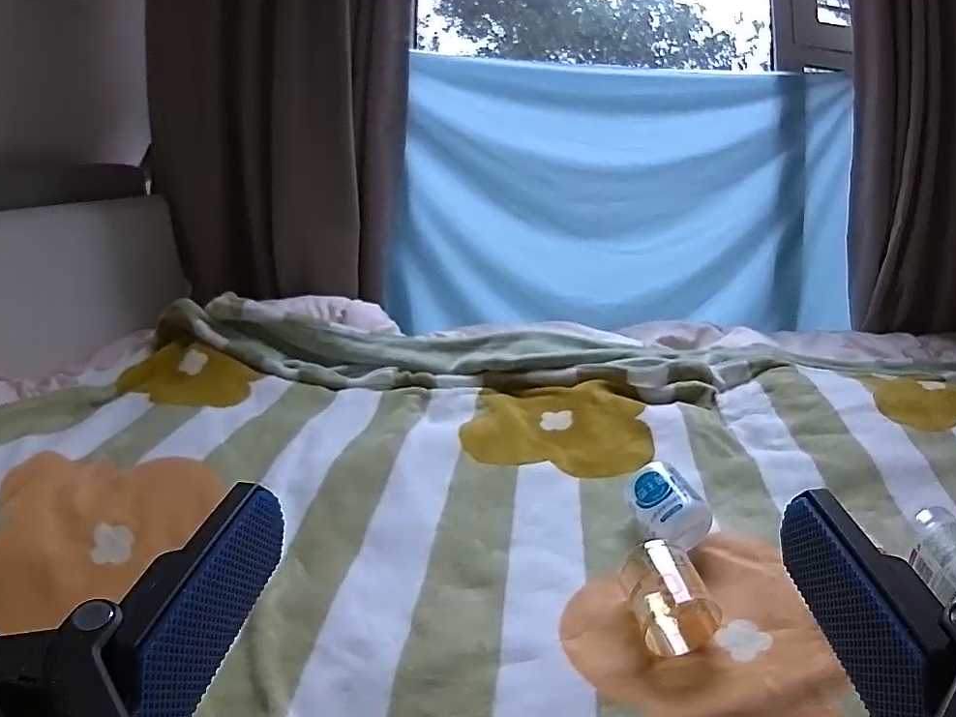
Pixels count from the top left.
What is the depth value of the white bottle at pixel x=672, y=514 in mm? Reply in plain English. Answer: Somewhere near 499 millimetres.
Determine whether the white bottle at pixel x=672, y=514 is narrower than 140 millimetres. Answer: Yes
